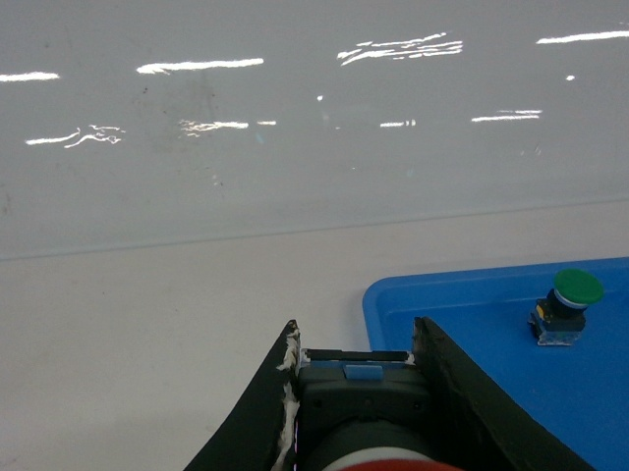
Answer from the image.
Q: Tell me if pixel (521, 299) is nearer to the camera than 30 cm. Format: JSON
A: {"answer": false}
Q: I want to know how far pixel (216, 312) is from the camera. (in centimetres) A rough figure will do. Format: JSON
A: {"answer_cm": 44}
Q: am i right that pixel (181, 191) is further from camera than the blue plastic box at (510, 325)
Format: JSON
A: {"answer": true}
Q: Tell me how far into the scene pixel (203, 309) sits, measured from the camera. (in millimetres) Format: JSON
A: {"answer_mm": 449}
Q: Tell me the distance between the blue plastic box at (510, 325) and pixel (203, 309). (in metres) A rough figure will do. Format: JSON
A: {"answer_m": 0.33}
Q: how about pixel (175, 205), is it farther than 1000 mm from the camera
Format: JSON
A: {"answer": false}
